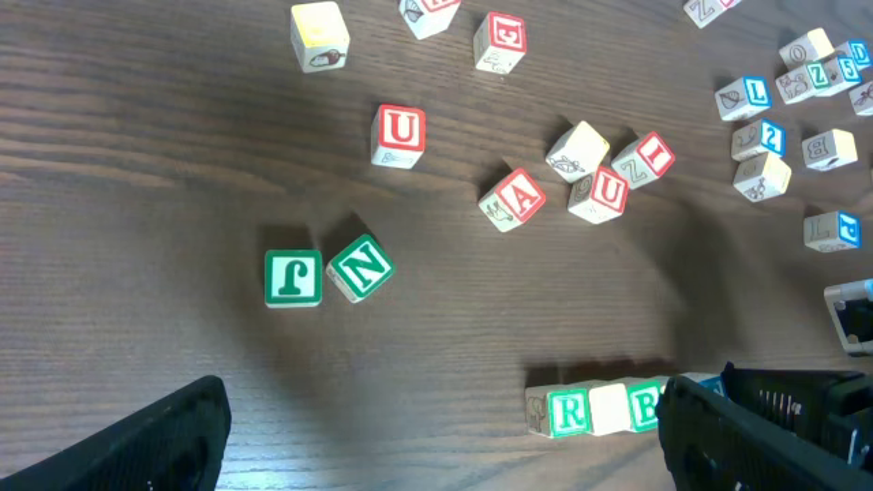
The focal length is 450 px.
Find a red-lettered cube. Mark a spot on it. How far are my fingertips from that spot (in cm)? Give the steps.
Where the fingertips would meet: pixel (435, 403), depth ≈ 9.5 cm
Red-lettered cube: pixel (398, 134), depth ≈ 28.6 cm
Forward = object depth - fingertip depth = 28.6 - 9.5 = 19.1 cm
Right of the fingertips ≈ -2.5 cm
Down from the fingertips ≈ -10.6 cm
Distance = sqrt(forward^2 + right^2 + down^2) = sqrt(19.1^2 + (-2.5)^2 + (-10.6)^2) = 22.0 cm
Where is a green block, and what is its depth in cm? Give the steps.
Pixel: (292, 266)
Edge pixels: (265, 278), (321, 278)
Apparent size = 321 - 265 = 56 px
Actual size ≈ 3.0 cm
Depth = focal length * actual size / apparent size = 450 * 3.0 / 56 = 24.1 cm
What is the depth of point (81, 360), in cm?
23.3
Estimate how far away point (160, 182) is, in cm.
26.3
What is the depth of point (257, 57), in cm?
29.7
